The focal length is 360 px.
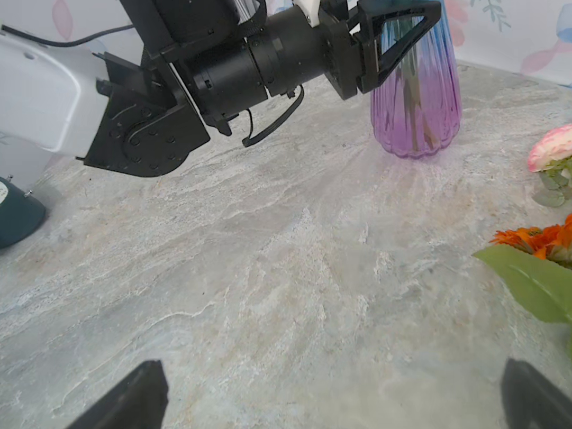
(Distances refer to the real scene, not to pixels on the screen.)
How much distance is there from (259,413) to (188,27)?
0.294 metres

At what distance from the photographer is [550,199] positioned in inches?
13.82

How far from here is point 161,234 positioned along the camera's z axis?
1.577 ft

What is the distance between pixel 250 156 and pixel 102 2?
38.1 centimetres

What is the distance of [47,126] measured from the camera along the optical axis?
0.243 metres

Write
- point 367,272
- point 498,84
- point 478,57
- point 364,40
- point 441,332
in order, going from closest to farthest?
point 364,40 < point 441,332 < point 367,272 < point 498,84 < point 478,57

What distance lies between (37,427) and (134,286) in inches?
5.38

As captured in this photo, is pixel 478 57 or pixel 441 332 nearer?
pixel 441 332

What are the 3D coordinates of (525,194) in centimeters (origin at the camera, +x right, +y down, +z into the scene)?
(26.6, -2.0, 36.2)

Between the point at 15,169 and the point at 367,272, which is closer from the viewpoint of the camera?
the point at 367,272

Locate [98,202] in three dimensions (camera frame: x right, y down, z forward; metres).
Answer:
(-0.261, -0.020, 0.549)

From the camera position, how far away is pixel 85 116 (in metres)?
0.245

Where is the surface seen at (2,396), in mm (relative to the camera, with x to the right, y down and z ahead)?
(-278, 168, 417)

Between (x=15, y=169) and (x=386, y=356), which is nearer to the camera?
(x=386, y=356)

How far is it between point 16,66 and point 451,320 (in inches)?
14.37

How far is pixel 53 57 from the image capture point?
9.05 inches

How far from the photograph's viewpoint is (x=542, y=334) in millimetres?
291

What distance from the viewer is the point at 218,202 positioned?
0.485 meters

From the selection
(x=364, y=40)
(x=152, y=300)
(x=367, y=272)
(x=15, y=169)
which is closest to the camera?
(x=364, y=40)

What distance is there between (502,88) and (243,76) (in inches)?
15.54

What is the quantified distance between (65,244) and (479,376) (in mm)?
510

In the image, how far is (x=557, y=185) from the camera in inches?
13.95

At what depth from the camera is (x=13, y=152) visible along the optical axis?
63.9 cm
